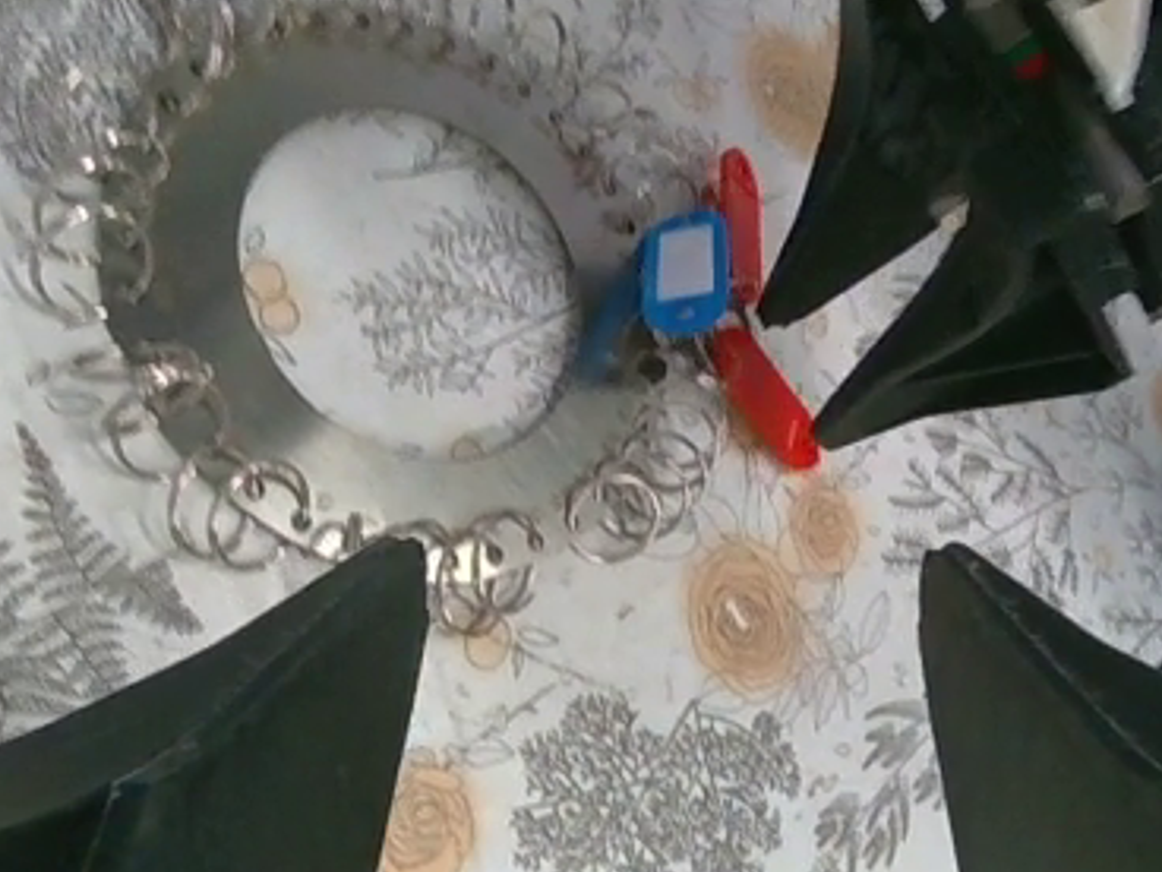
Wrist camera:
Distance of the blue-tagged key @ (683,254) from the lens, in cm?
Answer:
It's about 31.3 cm away.
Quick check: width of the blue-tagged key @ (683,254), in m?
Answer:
About 0.023 m across.
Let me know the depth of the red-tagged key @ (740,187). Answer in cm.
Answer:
Looks like 35.9 cm.
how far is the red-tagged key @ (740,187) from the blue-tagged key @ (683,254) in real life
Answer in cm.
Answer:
It's about 5.5 cm.
